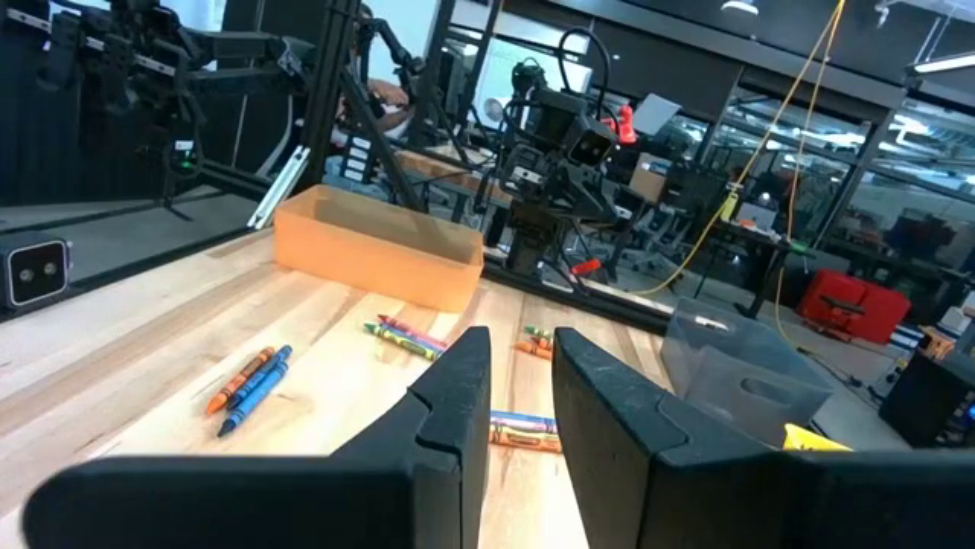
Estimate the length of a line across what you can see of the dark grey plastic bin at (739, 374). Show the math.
Physical span ≈ 19.0 cm
Edges: (667, 333), (816, 411)
Apparent span = √((816 − 667)² + (411 − 333)²) = 168 px
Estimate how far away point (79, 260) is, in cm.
45.3
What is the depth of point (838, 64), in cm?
355.1
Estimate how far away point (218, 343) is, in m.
0.402
